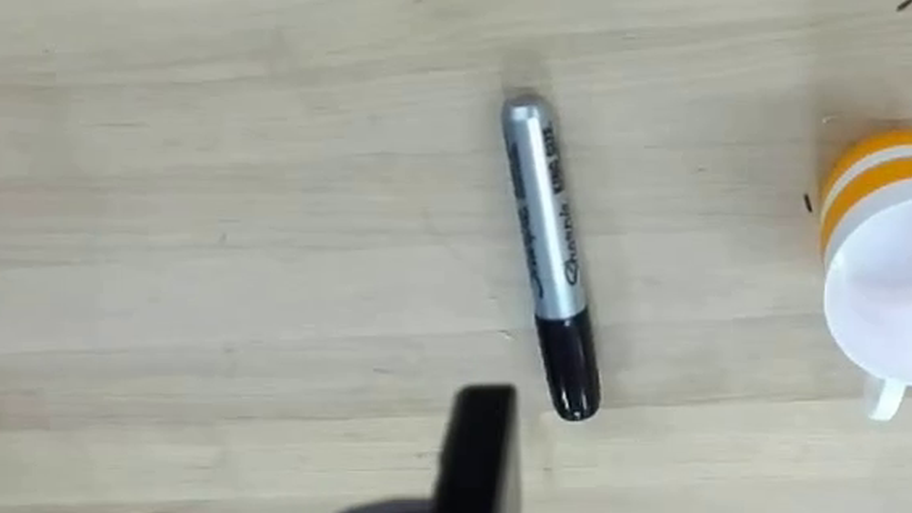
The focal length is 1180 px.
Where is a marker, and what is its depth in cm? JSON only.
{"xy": [528, 115], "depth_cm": 45.7}
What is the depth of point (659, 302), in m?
0.509
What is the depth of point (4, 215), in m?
0.514
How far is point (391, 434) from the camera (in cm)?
55.0
